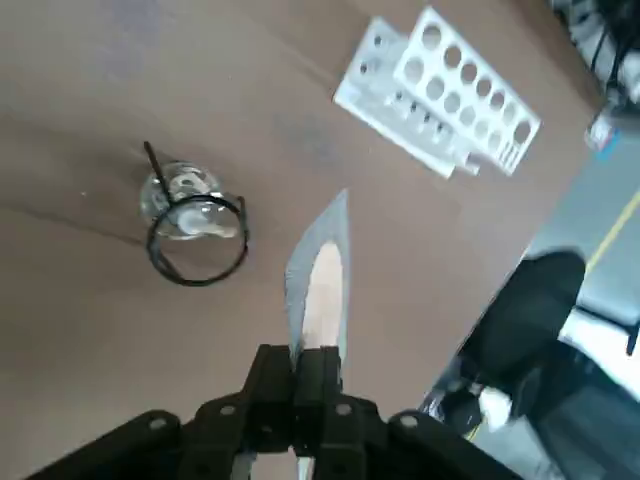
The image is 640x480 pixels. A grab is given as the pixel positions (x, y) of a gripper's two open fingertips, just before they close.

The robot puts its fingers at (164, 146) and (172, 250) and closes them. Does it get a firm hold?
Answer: No

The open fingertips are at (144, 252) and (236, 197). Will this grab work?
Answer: Yes

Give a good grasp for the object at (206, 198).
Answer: [[141, 245], [241, 206]]

